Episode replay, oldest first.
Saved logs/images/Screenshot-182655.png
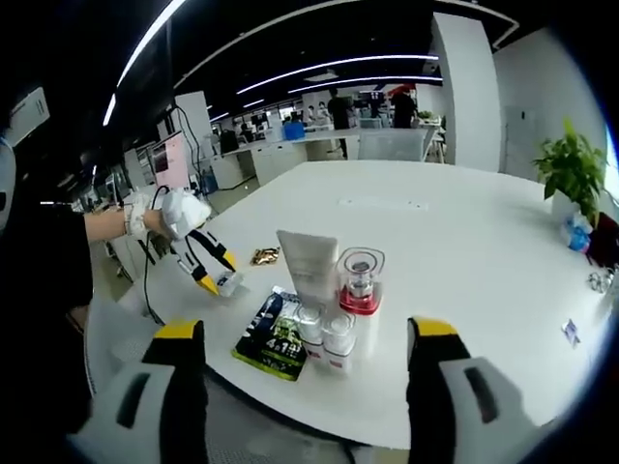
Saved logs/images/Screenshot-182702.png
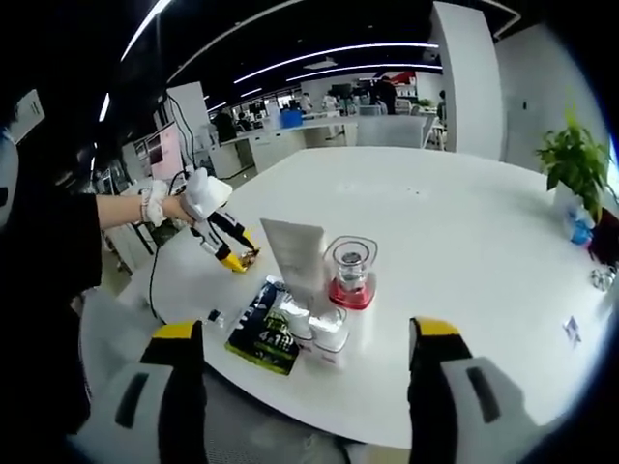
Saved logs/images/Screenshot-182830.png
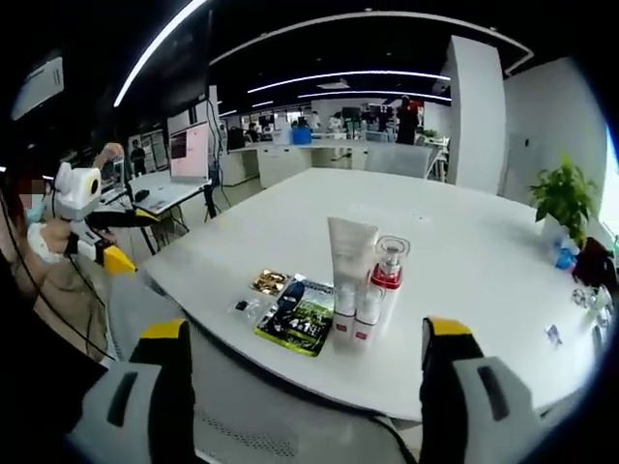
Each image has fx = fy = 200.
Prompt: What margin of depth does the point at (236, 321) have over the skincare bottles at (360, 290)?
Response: About 10.0 cm.

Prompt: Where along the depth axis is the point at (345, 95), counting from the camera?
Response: About 462.9 cm.

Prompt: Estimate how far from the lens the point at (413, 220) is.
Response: About 59.2 cm.

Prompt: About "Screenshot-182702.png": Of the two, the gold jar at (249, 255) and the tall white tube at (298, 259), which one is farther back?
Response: The gold jar.

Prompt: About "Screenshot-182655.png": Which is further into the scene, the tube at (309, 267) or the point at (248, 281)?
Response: The point at (248, 281).

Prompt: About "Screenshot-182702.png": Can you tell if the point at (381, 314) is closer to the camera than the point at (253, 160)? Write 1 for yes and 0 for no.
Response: 1

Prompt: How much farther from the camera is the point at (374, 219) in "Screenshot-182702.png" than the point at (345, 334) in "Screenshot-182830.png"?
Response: 20.7 cm.

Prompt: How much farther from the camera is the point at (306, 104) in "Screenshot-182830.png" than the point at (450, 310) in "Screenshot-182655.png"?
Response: 470.9 cm.

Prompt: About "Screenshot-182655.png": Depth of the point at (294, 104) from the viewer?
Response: About 479.5 cm.

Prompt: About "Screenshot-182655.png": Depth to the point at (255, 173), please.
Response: About 375.5 cm.

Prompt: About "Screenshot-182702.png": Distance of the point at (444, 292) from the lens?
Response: About 25.9 cm.

